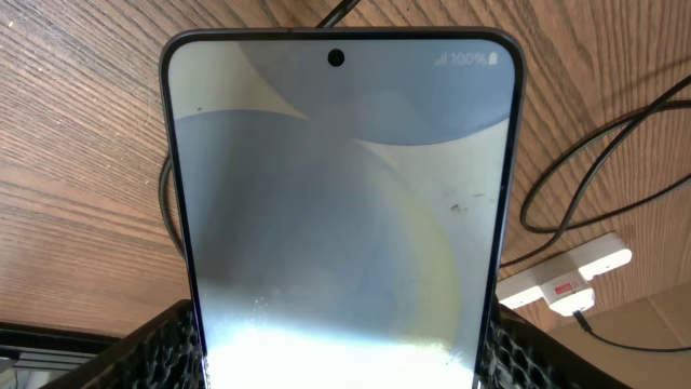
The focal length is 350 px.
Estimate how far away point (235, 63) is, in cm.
6.5
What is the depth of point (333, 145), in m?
0.070
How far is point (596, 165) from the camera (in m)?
0.285
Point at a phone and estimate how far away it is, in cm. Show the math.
Location: (343, 128)
Edge pixels: (179, 208), (505, 208)
Size in pixels = 505 − 179 = 326 px
Actual size ≈ 7.0 cm
Depth = focal length × actual size ÷ size in pixels = 350 × 7.0 ÷ 326 = 7.5 cm
